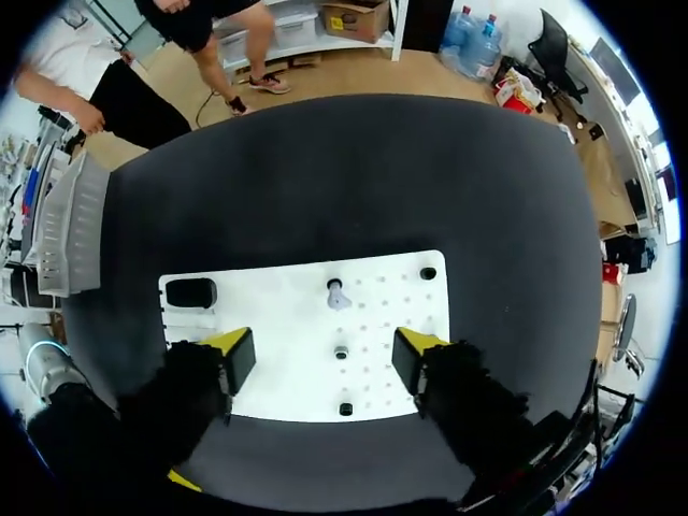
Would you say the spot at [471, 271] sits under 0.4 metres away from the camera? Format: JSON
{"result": true}

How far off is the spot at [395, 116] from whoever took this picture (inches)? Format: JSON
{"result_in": 8.3}

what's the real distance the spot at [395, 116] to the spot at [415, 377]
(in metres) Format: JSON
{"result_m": 0.243}

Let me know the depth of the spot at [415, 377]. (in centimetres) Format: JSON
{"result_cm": 8.6}

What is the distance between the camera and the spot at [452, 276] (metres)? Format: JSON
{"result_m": 0.189}

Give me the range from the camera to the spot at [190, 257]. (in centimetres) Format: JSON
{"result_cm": 21.3}

